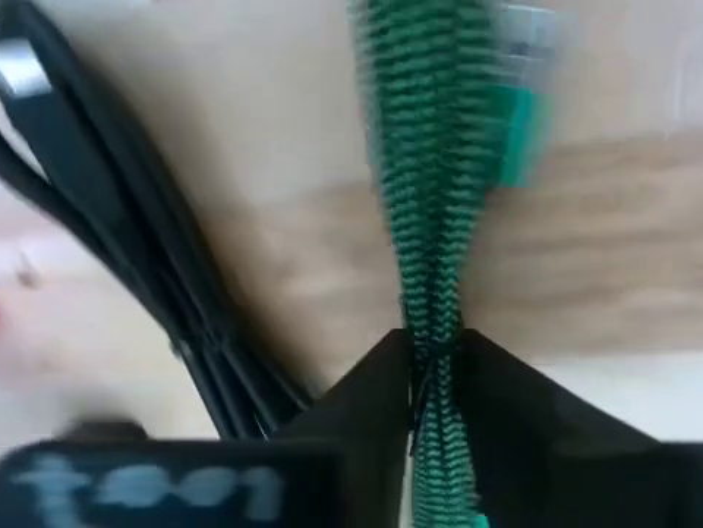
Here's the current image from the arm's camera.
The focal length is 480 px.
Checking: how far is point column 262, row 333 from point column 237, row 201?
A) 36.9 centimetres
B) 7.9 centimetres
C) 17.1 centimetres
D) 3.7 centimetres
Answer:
D)
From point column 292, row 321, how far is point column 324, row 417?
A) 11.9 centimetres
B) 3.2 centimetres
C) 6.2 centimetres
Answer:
C)
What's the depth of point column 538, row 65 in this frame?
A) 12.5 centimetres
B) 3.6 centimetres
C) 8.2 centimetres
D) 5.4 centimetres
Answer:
C)
